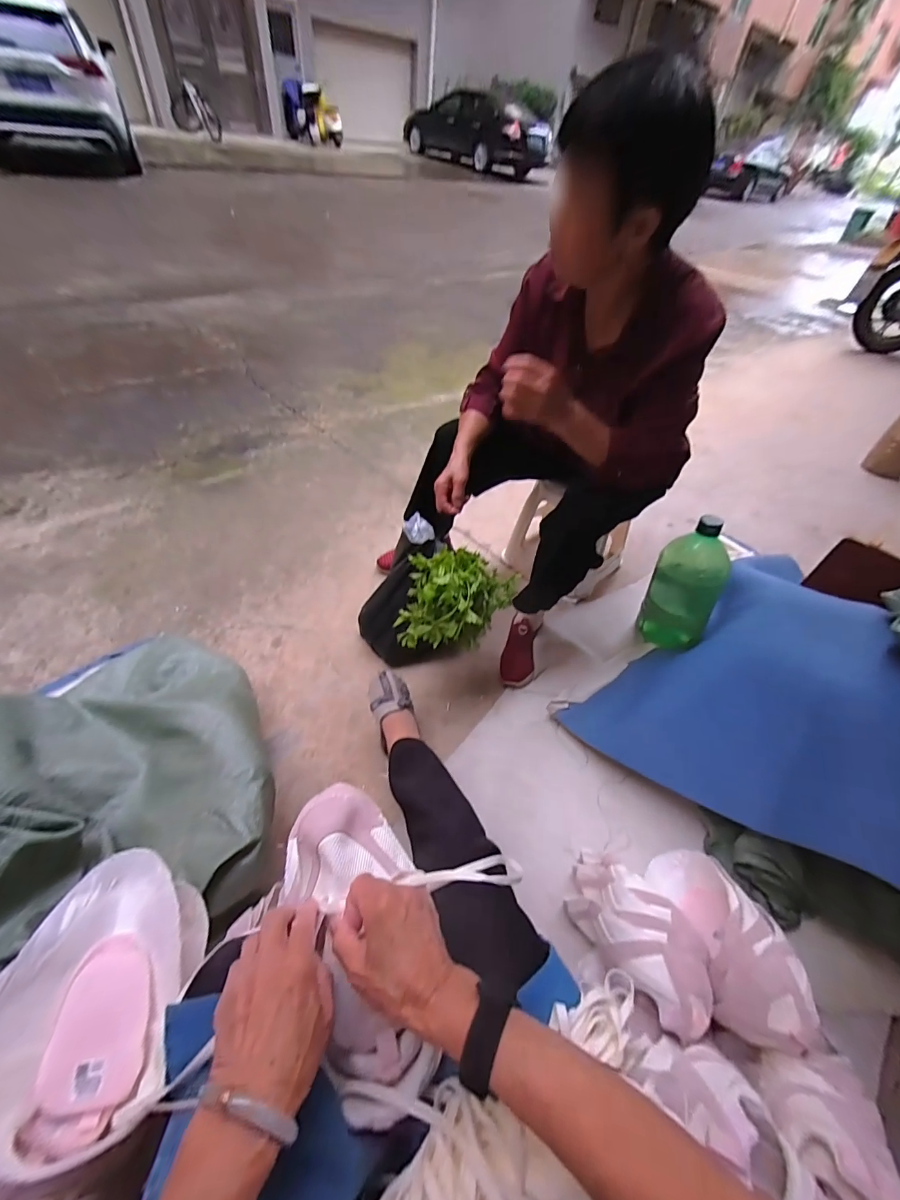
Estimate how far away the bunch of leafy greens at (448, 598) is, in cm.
89.5
